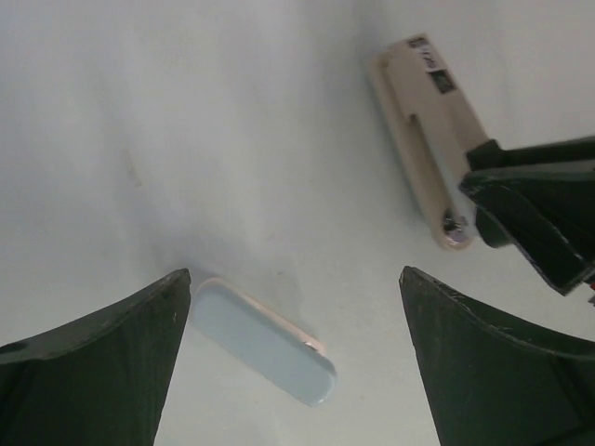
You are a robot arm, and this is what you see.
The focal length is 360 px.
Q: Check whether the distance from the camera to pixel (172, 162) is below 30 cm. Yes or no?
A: Yes.
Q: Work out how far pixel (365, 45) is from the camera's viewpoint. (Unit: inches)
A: Roughly 10.0 in from the viewpoint.
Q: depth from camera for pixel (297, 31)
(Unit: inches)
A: Roughly 9.6 in from the viewpoint.
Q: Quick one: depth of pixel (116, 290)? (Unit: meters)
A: About 0.236 m from the camera.
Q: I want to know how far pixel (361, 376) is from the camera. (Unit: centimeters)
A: About 28.4 cm from the camera.
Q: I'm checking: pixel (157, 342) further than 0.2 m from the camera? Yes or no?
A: No.
